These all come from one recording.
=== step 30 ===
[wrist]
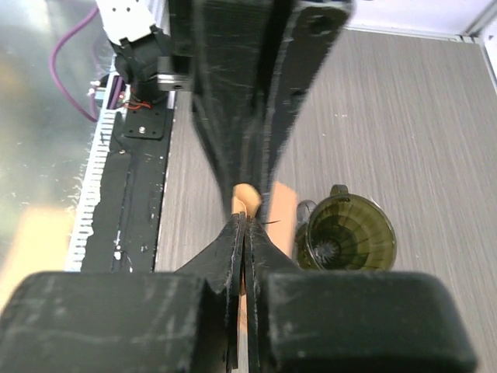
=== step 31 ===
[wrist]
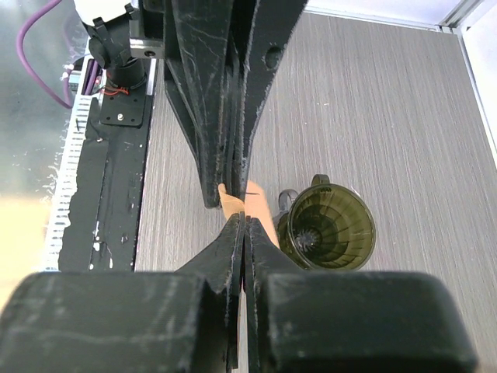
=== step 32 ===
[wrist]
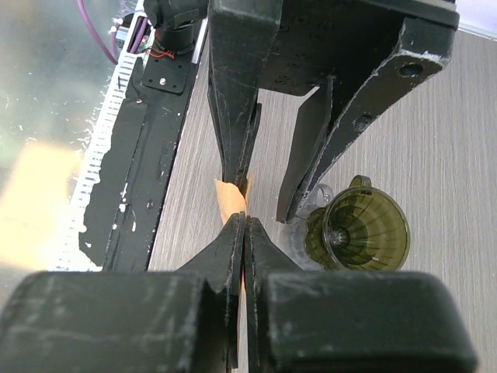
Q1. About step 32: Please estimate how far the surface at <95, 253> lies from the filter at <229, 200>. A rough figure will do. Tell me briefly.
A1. Around 35 cm, point to point.

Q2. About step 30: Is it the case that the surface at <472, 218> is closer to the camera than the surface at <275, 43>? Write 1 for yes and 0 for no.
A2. 0

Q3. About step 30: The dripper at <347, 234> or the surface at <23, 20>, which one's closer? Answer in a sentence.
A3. The dripper at <347, 234> is closest.

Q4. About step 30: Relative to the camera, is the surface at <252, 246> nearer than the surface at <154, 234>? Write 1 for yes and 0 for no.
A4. 1

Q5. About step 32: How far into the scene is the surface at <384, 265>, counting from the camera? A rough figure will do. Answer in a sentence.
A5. It's roughly 34 cm from the lens.

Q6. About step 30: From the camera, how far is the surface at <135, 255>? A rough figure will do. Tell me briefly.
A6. Roughly 47 cm.

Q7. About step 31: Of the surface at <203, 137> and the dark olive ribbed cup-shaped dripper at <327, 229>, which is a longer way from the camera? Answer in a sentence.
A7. It would be the dark olive ribbed cup-shaped dripper at <327, 229>.

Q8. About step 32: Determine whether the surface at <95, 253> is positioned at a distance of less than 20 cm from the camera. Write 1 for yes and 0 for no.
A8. 0

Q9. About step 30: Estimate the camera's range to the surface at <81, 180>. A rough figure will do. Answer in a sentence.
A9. I'd say 50 cm.

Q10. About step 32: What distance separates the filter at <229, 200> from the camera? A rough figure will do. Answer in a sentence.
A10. That's 16 cm.

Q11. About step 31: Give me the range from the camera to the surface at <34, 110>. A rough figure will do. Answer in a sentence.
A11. Its depth is about 50 cm.

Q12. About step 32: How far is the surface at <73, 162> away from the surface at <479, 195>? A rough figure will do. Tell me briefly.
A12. roughly 72 cm

